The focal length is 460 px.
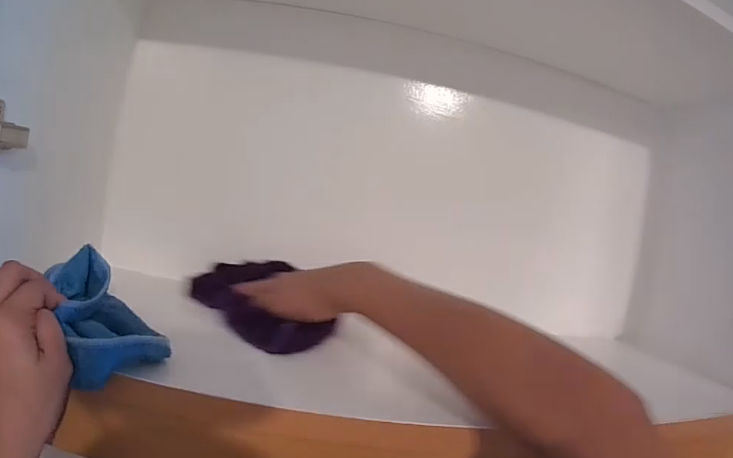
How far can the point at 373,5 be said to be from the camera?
0.474m

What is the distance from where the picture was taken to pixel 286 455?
25.0 centimetres

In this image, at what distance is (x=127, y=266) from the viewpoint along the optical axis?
482 millimetres

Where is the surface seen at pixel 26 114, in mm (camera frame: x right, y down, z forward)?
(-397, -136, 415)

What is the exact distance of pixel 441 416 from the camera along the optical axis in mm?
256

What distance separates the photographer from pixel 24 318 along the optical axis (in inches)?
7.89

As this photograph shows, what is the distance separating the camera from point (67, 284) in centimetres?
27.4

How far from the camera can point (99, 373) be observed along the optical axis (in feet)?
0.723

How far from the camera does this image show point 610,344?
1.853ft

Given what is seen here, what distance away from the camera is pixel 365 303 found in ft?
1.111
